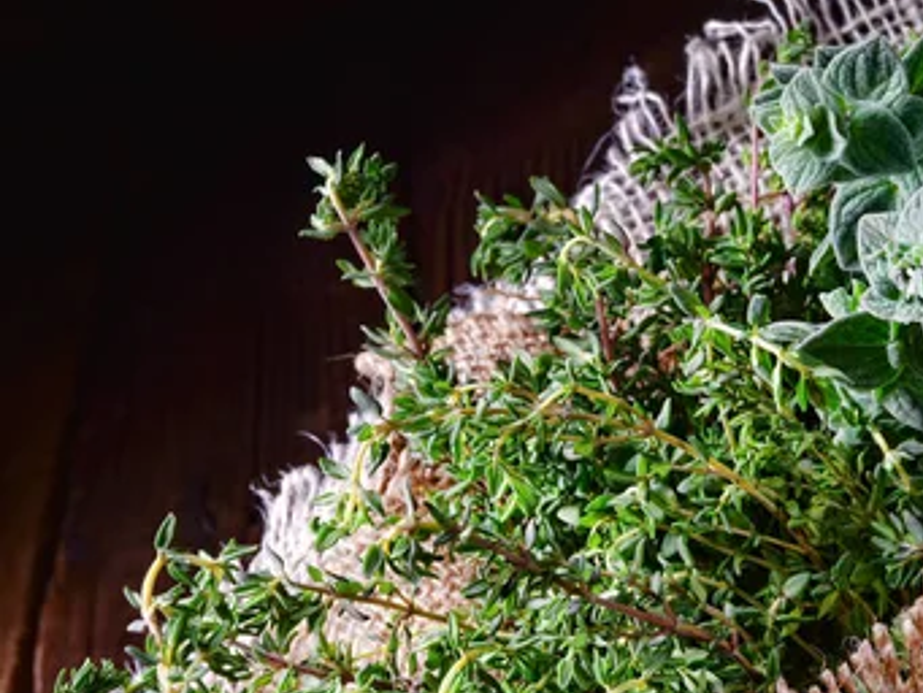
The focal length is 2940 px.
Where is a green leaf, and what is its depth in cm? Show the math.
Position in the image: (853, 350)
Edges: (805, 339), (891, 361)
Size in the image = √((891 - 805)² + (361 - 339)²) = 89 px
Physical size ≈ 1.9 cm
Distance from the camera = focal length · physical size / size in the image = 2940 · 1.9 / 89 = 62.8 cm
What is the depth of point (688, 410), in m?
0.713
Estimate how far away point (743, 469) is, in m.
0.666
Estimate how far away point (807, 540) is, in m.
0.665
